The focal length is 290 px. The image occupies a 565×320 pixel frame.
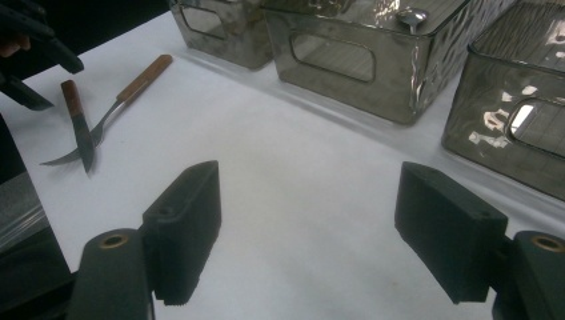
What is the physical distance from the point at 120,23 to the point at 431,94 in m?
1.102

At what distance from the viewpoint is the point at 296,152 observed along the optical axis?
9.35 inches

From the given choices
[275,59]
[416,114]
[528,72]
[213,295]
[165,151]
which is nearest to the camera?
[528,72]

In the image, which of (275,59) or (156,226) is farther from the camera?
(275,59)

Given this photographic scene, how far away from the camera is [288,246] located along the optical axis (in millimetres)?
186

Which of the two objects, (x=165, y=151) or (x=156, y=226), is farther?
(x=165, y=151)

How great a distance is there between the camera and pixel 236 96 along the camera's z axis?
30.5 cm

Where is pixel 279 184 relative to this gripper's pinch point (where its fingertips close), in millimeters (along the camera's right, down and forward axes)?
(-11, 12, 107)

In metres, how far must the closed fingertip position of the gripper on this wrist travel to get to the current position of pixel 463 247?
0.057

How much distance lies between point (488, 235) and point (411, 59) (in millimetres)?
156

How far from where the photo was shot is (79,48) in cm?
97.9

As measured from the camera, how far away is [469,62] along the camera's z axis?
16.2cm

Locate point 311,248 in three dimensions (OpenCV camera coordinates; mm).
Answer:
(18, 56, 182)

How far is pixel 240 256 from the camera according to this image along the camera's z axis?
0.612 feet

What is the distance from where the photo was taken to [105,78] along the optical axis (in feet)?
1.269

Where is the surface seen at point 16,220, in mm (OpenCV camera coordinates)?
(-1035, 237, 1123)

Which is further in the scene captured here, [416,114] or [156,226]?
[416,114]

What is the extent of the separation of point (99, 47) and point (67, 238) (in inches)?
14.31

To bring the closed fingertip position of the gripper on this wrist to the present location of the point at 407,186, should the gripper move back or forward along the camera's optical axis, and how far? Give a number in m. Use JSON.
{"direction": "back", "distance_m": 0.018}

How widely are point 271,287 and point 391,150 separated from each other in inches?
5.20

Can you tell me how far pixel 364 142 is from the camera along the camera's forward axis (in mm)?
231

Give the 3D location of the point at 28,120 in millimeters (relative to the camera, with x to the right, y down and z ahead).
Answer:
(-307, -48, 349)

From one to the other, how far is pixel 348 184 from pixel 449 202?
13.3 centimetres

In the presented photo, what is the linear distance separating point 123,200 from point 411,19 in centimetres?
35.0

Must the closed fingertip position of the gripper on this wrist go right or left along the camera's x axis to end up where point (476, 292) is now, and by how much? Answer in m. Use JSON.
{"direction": "right", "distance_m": 0.040}

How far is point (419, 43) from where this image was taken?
183 mm

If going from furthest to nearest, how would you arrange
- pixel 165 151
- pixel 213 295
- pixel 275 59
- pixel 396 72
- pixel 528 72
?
pixel 275 59, pixel 165 151, pixel 396 72, pixel 213 295, pixel 528 72
